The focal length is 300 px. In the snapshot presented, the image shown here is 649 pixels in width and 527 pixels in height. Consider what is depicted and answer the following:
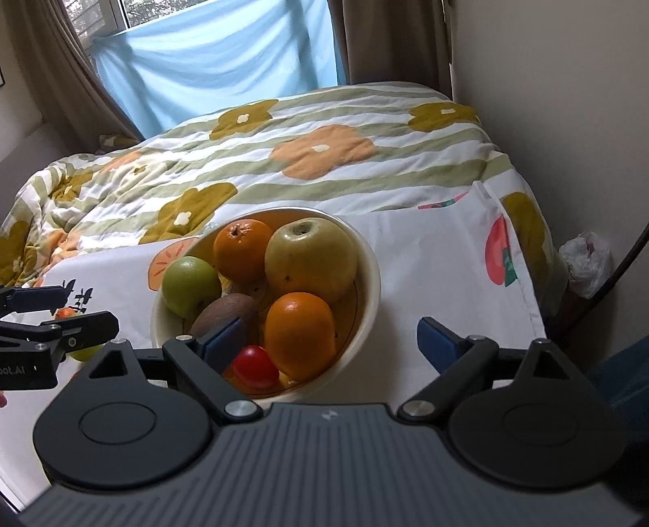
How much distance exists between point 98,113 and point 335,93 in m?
1.372

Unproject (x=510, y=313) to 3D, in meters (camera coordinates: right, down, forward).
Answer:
(0.134, 0.048, 0.190)

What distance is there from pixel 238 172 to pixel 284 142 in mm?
181

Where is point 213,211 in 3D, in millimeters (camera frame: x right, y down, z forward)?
(-276, -90, 695)

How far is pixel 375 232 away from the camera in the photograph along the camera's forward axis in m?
0.306

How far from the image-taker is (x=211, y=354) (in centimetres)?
9.4

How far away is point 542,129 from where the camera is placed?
0.647 m

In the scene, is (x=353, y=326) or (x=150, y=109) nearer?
(x=353, y=326)

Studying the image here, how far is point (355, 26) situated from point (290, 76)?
1.458 ft

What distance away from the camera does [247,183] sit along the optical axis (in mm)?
749

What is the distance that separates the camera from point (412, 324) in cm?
22.8

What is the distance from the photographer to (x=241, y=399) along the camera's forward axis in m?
0.061

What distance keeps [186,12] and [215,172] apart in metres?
1.042

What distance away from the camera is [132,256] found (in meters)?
0.353

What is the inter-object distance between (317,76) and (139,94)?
100.1 centimetres

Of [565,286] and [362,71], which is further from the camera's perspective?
[362,71]

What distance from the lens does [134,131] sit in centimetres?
140.6

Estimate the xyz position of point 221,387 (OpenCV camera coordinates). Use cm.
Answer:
(-2.6, 3.4, 6.5)

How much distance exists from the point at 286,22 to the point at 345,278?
4.791ft

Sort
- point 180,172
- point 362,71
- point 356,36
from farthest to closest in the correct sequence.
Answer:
point 362,71
point 356,36
point 180,172

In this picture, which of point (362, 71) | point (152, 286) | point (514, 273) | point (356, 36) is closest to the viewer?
point (514, 273)

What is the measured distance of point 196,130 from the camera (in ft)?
3.637

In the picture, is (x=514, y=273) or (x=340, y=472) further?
(x=514, y=273)
